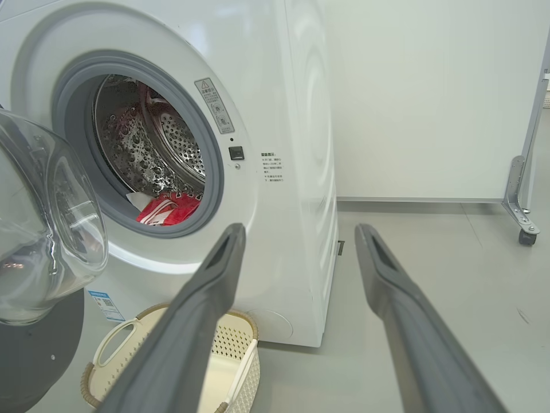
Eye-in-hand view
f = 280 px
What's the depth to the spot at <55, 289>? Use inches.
13.3 inches
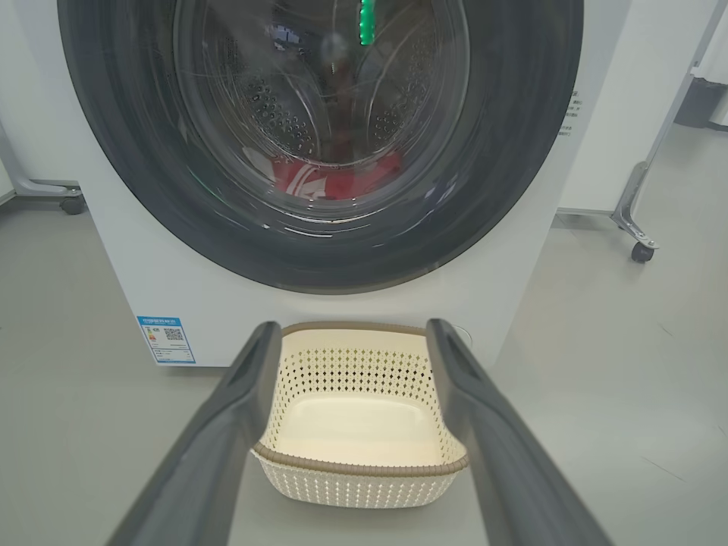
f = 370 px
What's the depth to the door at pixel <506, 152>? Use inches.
14.2 inches
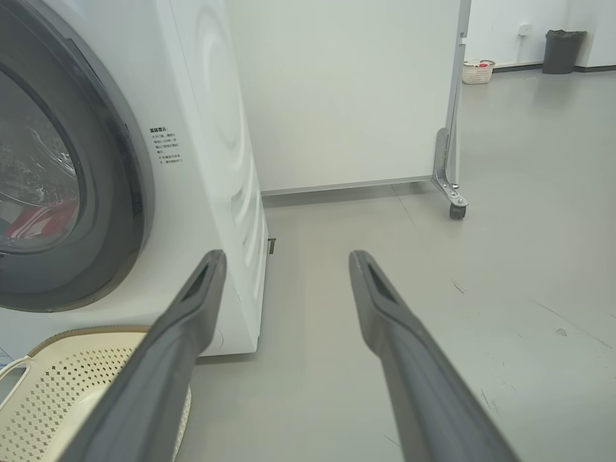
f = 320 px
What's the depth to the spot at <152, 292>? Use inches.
16.4 inches
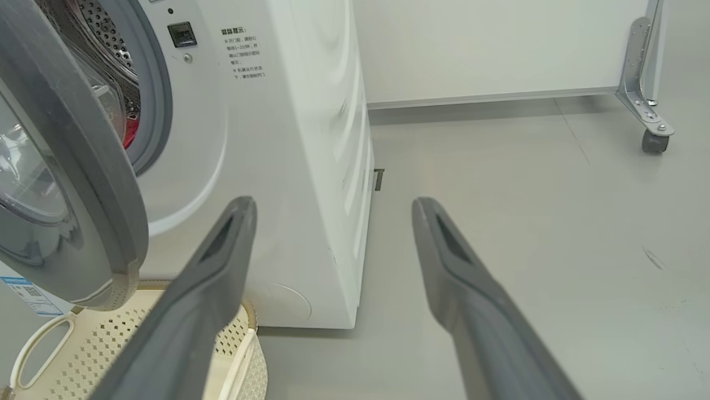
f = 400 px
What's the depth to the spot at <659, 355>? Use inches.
16.4 inches
